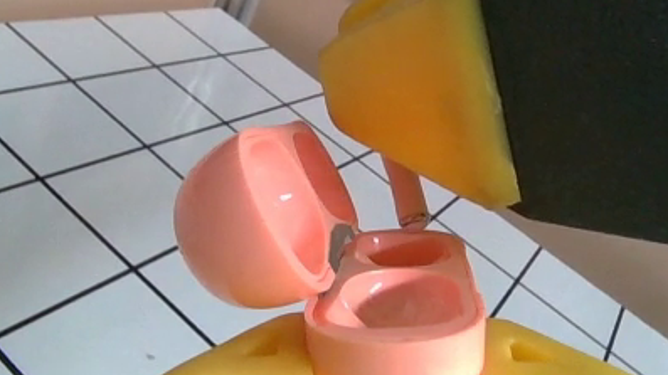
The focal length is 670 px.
> Tell me if the lid at x=265, y=205 would slide into a 0.32in opening without touching the sides. Reply YES or NO.
NO.
> Estimate depth: the lid at x=265, y=205. Give it in inches.
Roughly 2.9in.
